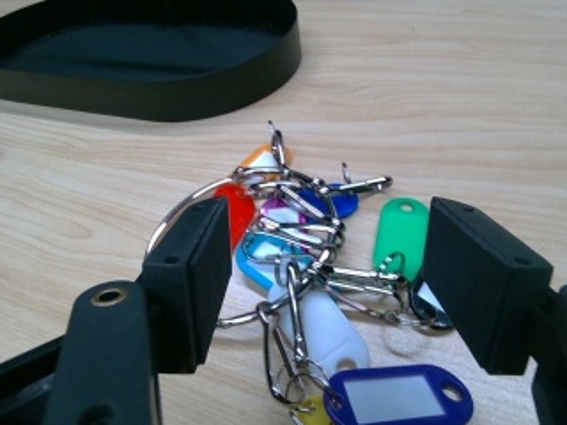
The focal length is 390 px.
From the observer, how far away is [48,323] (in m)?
0.17

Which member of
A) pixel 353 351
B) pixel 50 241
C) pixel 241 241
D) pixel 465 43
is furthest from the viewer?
pixel 465 43

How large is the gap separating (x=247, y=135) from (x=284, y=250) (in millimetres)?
104

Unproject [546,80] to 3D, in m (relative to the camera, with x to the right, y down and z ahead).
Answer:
(0.165, -0.083, 0.234)

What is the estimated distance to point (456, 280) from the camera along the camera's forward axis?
0.09 meters

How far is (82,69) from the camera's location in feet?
1.09

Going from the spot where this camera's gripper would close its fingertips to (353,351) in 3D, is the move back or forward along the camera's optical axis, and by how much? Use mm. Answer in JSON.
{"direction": "forward", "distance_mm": 23}

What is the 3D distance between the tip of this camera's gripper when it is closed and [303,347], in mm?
46

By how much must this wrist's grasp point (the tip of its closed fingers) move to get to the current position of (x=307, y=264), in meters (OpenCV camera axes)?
(-0.003, 0.014, 0.040)

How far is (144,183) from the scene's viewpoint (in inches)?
8.64

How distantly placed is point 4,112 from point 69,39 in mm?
126

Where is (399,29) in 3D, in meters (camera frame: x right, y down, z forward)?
(0.094, -0.149, 0.308)

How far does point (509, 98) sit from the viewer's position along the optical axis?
8.93 inches

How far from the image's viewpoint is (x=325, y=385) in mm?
126

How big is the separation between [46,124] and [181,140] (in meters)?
0.11

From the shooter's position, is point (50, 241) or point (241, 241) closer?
point (241, 241)

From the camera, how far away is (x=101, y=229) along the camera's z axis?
20.0 centimetres

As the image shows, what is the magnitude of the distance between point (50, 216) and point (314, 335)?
16.1 centimetres

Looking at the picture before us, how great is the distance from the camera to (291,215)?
177 mm

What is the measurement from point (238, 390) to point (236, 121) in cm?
16.6

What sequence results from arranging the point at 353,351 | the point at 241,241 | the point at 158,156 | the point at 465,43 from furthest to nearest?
the point at 465,43 → the point at 158,156 → the point at 241,241 → the point at 353,351

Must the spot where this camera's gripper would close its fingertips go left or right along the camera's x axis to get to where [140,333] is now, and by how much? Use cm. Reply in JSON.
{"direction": "left", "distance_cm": 3.5}

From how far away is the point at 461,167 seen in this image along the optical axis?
19.3 cm

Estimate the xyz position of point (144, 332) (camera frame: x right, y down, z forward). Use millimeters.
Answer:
(-22, 19, 61)

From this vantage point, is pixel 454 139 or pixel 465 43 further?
pixel 465 43

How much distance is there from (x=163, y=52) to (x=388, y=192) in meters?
0.25

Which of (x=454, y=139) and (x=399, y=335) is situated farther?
(x=454, y=139)
